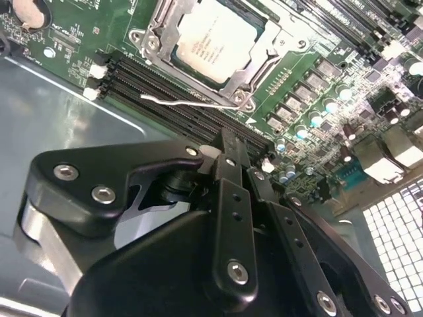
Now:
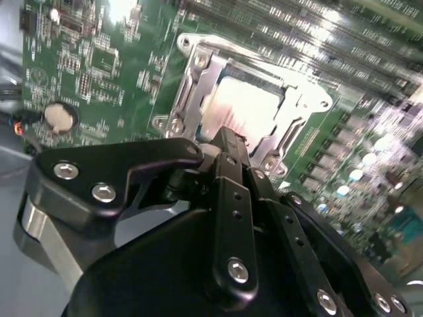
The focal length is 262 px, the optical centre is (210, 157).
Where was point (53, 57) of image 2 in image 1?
out of view
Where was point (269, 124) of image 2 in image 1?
[244, 57]
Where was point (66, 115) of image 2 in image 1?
[37, 10]
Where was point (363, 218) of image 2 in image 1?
[316, 164]
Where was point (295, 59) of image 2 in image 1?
out of view
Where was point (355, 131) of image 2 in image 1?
[325, 79]
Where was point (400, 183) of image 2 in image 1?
[354, 135]
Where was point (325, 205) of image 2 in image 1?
[284, 146]
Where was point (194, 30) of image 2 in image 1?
out of view
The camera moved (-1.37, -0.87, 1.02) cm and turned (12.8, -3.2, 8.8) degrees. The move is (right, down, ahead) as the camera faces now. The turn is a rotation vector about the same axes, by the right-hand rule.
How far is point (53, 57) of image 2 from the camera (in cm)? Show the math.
Same point in image 1: out of view, so can't triangulate
Depth ~ 16.8 cm
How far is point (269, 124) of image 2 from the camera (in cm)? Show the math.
Same point in image 1: (244, 57)
Lens distortion: small
Without the rotation = (244, 57) rotated by (-12.8, 3.2, -8.8) degrees = (246, 114)
Parallax in x = 246 - 269 = -23 px
Pixels from centre = 246 - 210 = 36 px
Depth = (focal length * move right - pixels from centre * move ahead) / parallax = (262 * (-1.37) - 36 * 1.02) / (-23) = (-358.94 - 36.72) / (-23) = -395.66 / (-23) = 17.2 cm
